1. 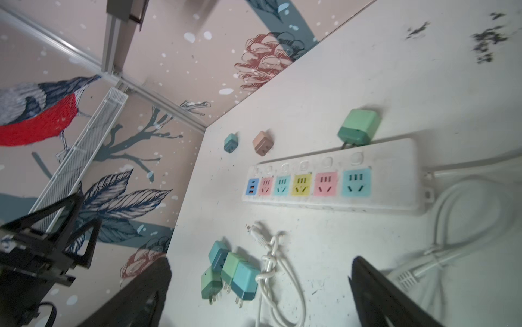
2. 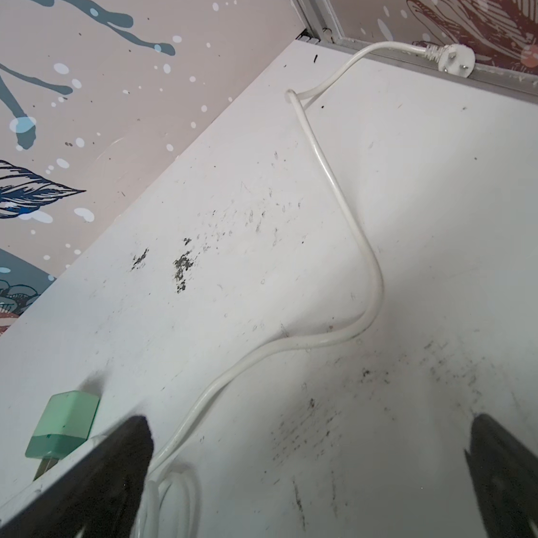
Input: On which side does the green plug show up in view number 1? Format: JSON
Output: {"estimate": "right"}
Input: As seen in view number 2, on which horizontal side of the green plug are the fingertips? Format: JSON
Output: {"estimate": "right"}
